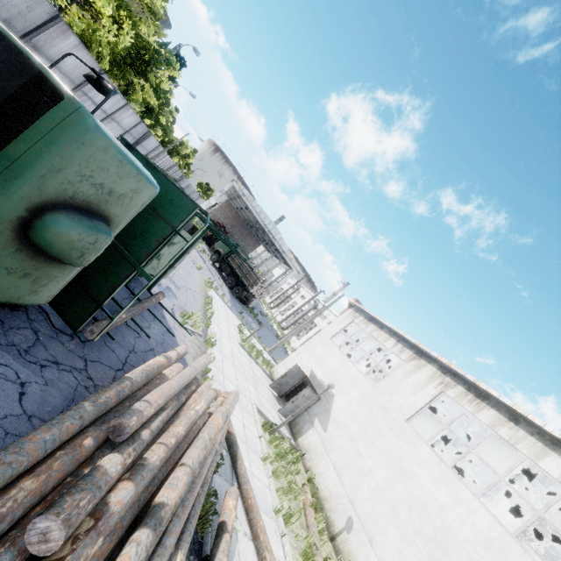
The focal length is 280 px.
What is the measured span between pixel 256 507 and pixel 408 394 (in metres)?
8.80

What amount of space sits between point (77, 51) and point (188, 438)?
10.2 m

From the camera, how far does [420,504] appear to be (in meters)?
9.41

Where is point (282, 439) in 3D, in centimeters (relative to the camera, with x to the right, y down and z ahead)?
(10, 691, 1218)

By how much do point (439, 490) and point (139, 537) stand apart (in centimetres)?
1014

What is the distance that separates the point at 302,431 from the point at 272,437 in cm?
403

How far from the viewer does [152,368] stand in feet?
18.1

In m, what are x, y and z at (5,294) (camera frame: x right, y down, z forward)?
(-3.78, 0.19, 3.86)

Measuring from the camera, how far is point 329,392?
15.1 m

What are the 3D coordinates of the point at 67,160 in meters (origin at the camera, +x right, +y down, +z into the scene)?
(-2.52, -1.41, 3.32)

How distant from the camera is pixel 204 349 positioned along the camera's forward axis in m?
11.9

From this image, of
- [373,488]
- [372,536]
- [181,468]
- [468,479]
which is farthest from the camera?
[468,479]

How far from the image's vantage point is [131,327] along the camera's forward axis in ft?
25.7

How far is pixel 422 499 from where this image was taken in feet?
31.2

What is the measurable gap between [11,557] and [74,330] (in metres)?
3.52

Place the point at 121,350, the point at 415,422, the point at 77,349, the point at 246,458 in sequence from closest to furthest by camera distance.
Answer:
the point at 77,349, the point at 121,350, the point at 246,458, the point at 415,422

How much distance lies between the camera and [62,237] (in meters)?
3.62

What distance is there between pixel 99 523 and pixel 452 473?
1099 centimetres

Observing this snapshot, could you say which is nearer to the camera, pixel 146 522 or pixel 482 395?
pixel 146 522

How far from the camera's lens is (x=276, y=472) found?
31.1 feet

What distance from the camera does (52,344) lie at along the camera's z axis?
511cm

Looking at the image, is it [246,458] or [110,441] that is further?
[246,458]

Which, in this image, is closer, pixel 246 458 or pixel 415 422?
pixel 246 458
